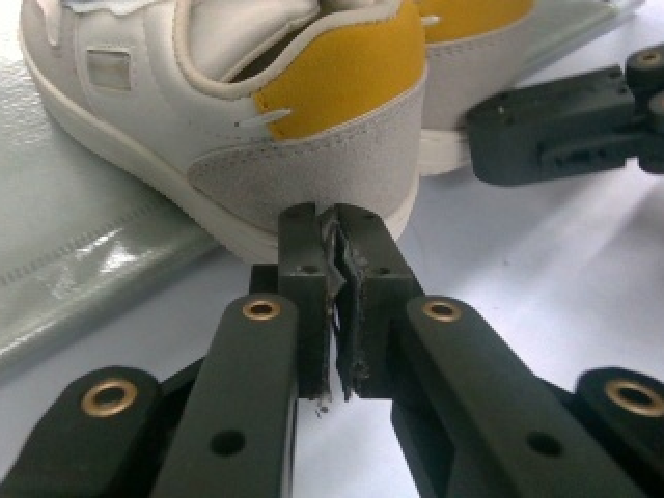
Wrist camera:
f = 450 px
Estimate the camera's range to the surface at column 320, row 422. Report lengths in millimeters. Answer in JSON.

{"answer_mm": 130}

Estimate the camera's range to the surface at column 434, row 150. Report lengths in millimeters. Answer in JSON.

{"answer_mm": 169}

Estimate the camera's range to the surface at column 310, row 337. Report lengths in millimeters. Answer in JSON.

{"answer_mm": 80}

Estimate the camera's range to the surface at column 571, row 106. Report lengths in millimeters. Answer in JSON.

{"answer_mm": 152}

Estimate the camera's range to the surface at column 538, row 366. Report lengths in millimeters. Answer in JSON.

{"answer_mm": 154}

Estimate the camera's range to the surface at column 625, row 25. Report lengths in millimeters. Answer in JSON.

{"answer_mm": 271}

